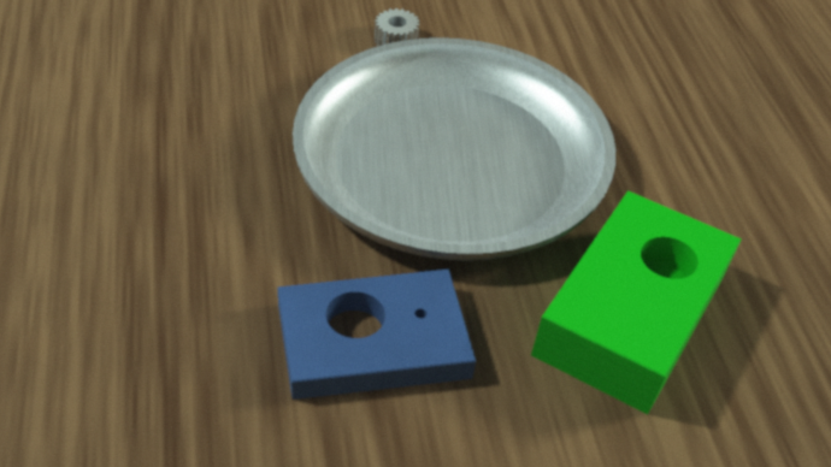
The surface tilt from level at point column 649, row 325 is 0°.
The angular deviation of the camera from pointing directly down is 44°.
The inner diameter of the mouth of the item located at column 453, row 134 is 5.4 inches.
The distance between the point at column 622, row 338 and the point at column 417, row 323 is 3.1 inches.
